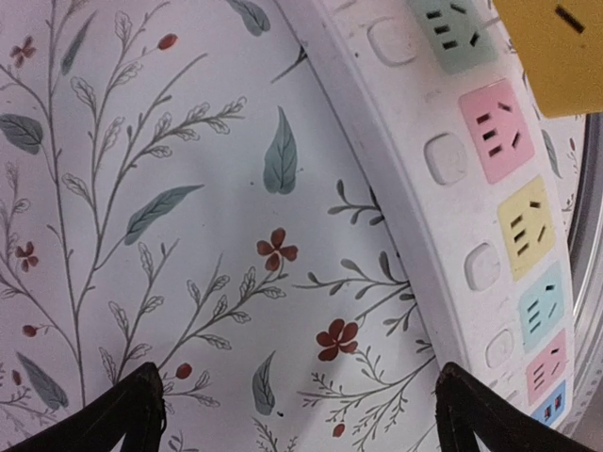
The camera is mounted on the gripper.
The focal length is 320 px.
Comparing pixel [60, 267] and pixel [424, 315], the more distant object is pixel [424, 315].
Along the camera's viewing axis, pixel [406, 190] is 95 millimeters out.
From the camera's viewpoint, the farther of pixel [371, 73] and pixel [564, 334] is pixel [564, 334].
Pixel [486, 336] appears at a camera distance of 107 millimeters.
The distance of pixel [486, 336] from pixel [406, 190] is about 70 millimeters.
